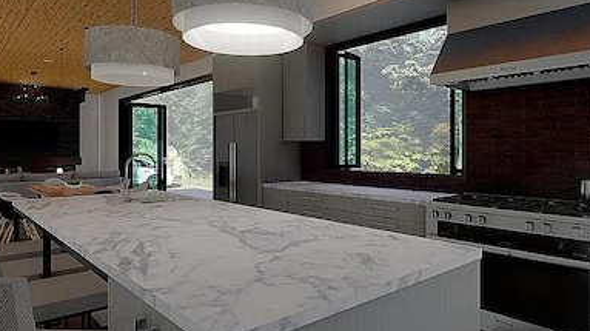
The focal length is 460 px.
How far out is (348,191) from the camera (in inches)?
159

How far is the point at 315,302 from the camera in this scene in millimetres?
1032

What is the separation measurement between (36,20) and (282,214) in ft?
15.2

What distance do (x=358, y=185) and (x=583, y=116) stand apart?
6.99 feet

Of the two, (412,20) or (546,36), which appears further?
(412,20)

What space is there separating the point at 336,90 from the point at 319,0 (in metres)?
1.03

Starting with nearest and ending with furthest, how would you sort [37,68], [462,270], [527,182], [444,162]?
[462,270], [527,182], [444,162], [37,68]

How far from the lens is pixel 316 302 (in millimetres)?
1031

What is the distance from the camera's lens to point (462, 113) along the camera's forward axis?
148 inches

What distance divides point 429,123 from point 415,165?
398 mm

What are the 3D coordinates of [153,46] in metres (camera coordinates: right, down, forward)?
(-0.84, -0.71, 2.74)

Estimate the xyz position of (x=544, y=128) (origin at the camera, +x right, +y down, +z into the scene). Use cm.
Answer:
(179, -27, 325)

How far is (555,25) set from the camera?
2740mm

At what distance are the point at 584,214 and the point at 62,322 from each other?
331 centimetres

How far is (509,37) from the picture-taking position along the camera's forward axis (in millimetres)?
2962

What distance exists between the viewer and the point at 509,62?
113 inches

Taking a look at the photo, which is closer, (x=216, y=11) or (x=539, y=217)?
(x=216, y=11)

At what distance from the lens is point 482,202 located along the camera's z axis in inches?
121

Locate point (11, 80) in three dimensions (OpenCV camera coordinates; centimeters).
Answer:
(-629, -189, 1031)

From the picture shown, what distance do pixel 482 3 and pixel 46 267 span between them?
3193mm

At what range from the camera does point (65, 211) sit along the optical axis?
95.5 inches

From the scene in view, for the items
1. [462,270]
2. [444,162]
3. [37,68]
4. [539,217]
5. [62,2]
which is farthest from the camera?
[37,68]

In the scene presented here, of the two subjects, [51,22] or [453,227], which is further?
[51,22]
